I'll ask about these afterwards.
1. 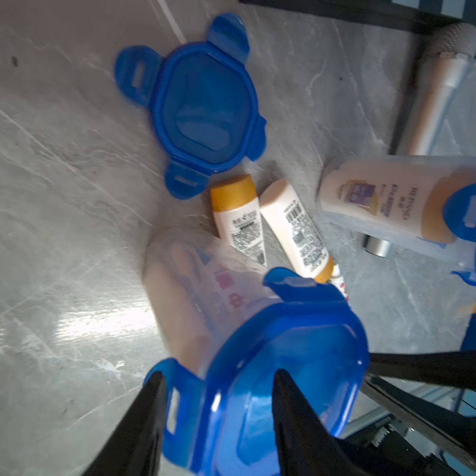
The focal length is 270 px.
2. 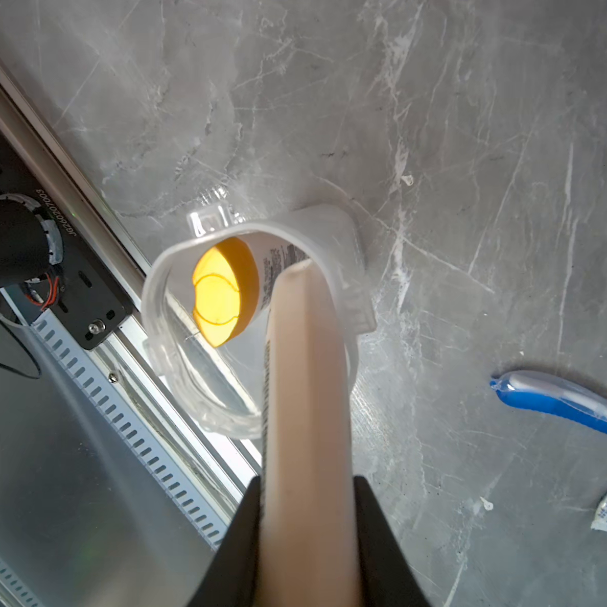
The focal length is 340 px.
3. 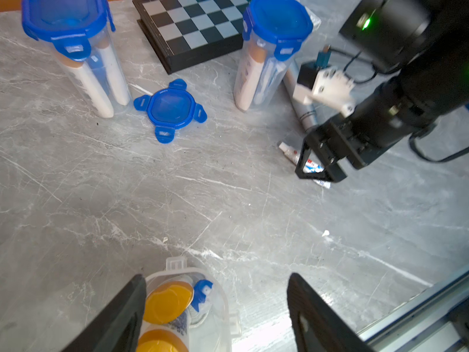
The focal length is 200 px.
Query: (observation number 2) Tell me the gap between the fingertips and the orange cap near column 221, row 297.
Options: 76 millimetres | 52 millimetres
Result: 76 millimetres
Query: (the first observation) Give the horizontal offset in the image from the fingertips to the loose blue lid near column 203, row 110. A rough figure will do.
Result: left by 13 millimetres
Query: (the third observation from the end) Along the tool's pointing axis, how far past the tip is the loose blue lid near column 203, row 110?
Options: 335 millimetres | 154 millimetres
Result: 154 millimetres
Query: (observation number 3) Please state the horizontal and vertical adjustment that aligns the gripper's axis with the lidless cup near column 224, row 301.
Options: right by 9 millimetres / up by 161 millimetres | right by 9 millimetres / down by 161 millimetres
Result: right by 9 millimetres / down by 161 millimetres
